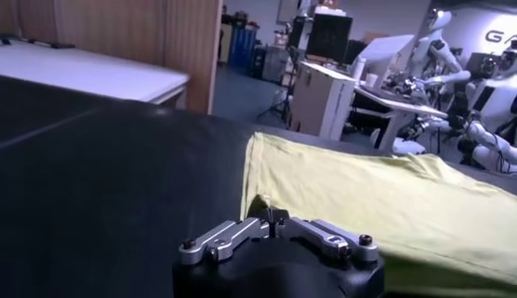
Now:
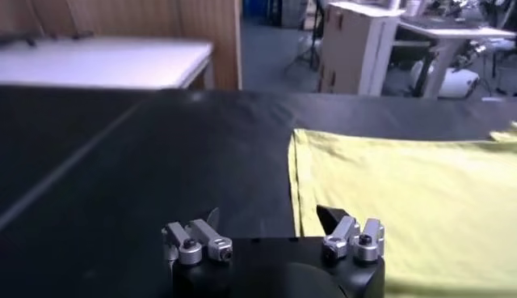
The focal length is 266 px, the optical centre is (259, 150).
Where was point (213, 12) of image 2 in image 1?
[194, 49]
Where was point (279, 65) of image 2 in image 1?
[253, 111]
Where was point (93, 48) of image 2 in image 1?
[71, 57]
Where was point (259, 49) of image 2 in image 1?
[237, 95]
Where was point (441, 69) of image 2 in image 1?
[390, 132]
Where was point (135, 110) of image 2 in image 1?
[98, 112]
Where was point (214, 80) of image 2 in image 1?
[186, 106]
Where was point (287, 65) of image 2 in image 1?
[261, 112]
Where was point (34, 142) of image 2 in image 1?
out of view
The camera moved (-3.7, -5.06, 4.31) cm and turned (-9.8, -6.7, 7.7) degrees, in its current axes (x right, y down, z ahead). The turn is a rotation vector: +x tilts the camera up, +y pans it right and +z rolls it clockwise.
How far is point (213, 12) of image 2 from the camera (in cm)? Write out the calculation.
Match in image 1: (194, 49)
Lens distortion: small
Without the rotation = (194, 49) rotated by (9.8, 6.7, -7.7) degrees = (206, 5)
Shift in x = 206 - 213 = -7 px, too small to triangulate
Estimated depth ≈ 103.3 cm
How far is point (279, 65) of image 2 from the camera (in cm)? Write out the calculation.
Match in image 1: (253, 111)
Lens distortion: small
Without the rotation = (253, 111) rotated by (9.8, 6.7, -7.7) degrees = (276, 62)
Shift in x = 276 - 279 = -3 px, too small to triangulate
Estimated depth ≈ 336.7 cm
